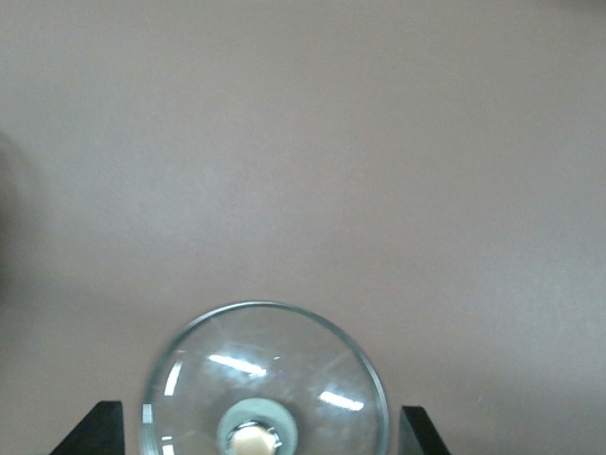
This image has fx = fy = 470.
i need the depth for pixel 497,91 47.6 centimetres.
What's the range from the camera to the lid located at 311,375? 44.9 centimetres.
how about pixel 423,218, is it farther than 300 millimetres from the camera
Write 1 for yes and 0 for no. 1
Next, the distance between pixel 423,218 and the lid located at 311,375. 18.9 centimetres.
